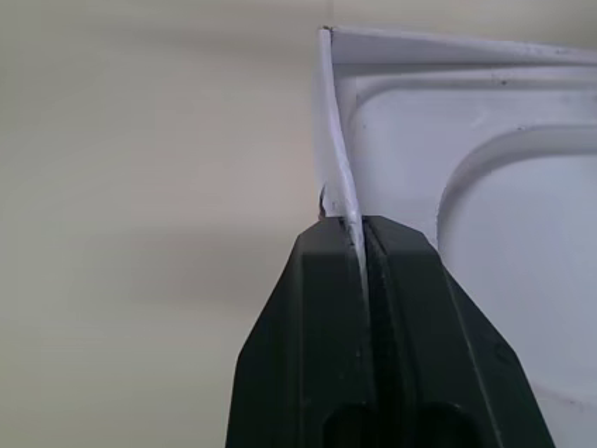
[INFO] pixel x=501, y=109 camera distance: 12.2 centimetres
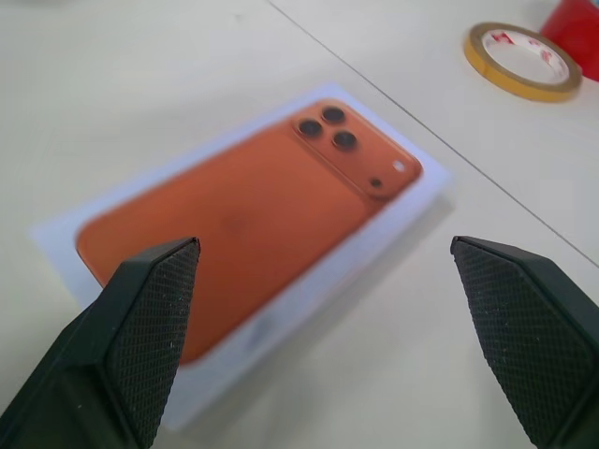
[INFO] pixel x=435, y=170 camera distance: 22.5 centimetres
